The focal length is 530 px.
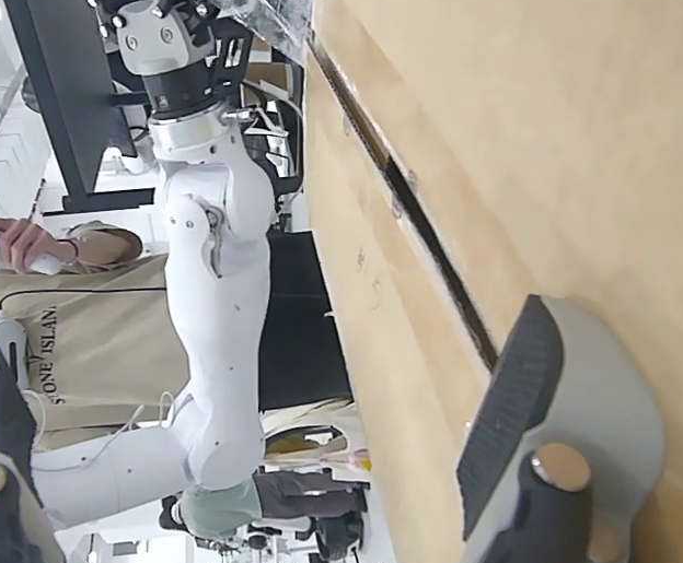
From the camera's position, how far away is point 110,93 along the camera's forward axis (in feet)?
2.883

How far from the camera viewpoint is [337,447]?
1.451 m

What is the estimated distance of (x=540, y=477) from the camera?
2.97 inches

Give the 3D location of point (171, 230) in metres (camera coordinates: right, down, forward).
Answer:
(-0.157, -0.042, 0.470)

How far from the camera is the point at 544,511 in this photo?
73 mm

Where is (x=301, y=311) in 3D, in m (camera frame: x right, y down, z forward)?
(-0.074, 0.062, 0.916)

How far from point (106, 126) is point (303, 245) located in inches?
15.46

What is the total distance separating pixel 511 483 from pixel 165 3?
16.39 inches

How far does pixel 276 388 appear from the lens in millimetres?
891

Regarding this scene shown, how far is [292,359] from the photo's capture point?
0.901m

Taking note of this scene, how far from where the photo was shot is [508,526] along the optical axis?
7.2cm

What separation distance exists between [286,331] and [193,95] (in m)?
0.539

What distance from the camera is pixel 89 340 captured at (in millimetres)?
889

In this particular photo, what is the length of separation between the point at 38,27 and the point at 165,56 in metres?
0.300

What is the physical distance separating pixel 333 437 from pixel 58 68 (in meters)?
1.131

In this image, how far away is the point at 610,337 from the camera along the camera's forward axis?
90 mm

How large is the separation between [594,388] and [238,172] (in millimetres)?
409

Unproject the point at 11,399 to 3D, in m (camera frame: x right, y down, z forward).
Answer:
(-0.062, 0.023, 0.093)
